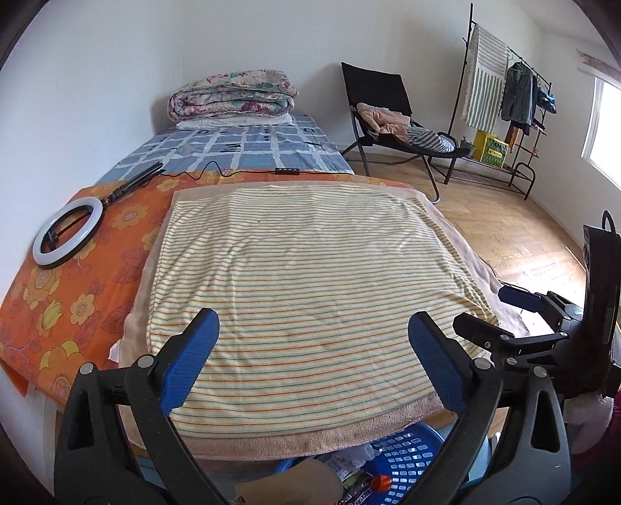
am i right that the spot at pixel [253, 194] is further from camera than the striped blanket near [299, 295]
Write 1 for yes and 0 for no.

1

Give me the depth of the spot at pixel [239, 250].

About 37.4 cm from the camera.

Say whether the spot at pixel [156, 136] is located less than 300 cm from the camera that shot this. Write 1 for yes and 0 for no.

1

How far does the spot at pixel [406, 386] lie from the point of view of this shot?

23.4 cm, roughly.

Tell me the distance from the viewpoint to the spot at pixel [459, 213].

The spot at pixel [459, 213] sits about 130.7 cm away.

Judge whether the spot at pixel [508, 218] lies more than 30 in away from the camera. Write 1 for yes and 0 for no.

1

